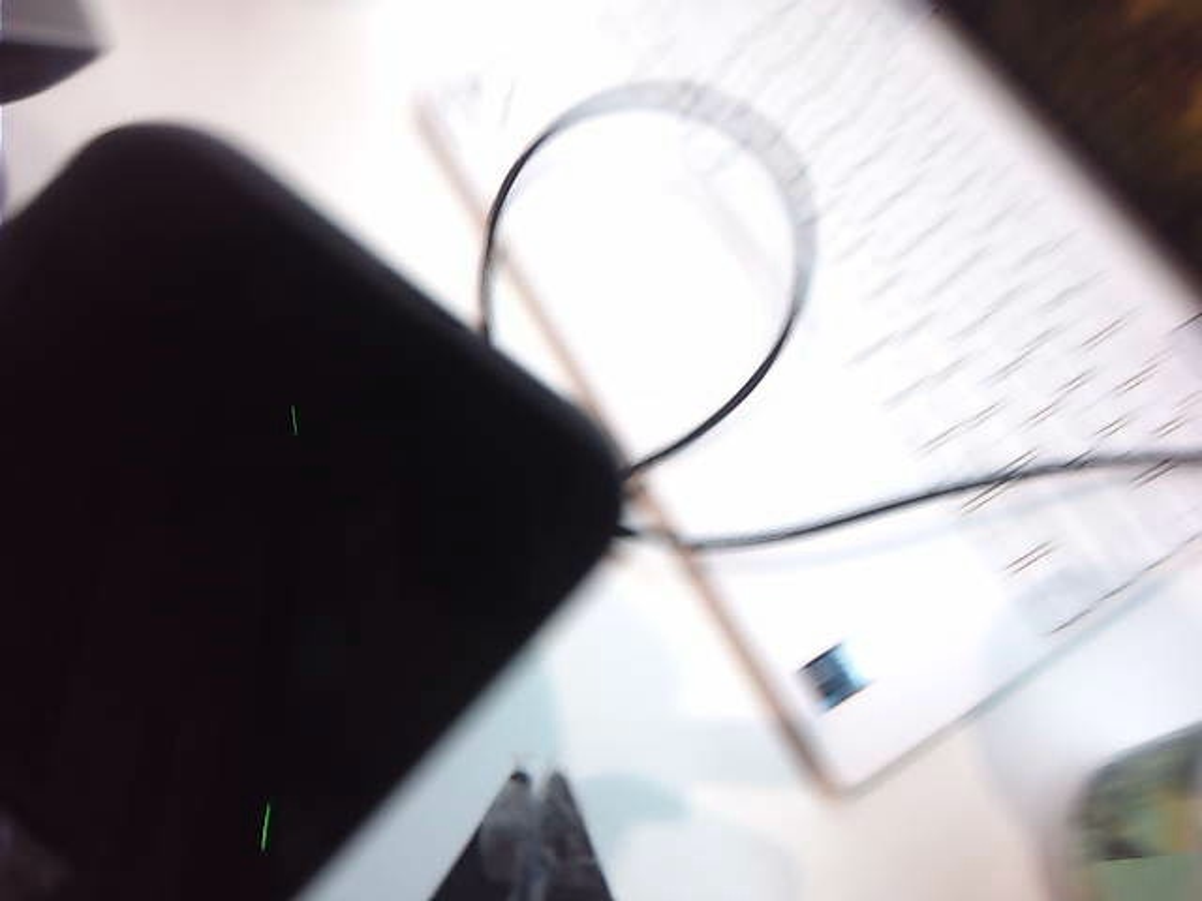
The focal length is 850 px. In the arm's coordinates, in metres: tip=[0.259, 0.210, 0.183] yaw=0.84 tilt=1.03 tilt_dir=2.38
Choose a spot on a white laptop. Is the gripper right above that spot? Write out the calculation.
White laptop: at (996, 323)
Where the gripper would land: (552, 845)
Offset right in the picture ≈ 0.150 m
Offset up in the picture ≈ 0.172 m
Picture right, in the arm's axes = (cos(yaw), sin(yaw)) = (cos(0.84), sin(0.84)) = (0.667, 0.745)
Picture up, in the arm's axes = (-sin(yaw), cos(yaw)) = (-0.745, 0.667)
Move = offset right · picture right + offset up · picture up = 0.150 · (0.667, 0.745) + 0.172 · (-0.745, 0.667) = (-0.028, 0.226) m
Goal = tip + move = (0.259, 0.210) + (-0.028, 0.226) = (0.231, 0.436) m
Distance to move = √((-0.028)² + 0.226²) = 0.228 m
Lined up (within 0.02 m)? 0.228 ≥ 0.02, so no
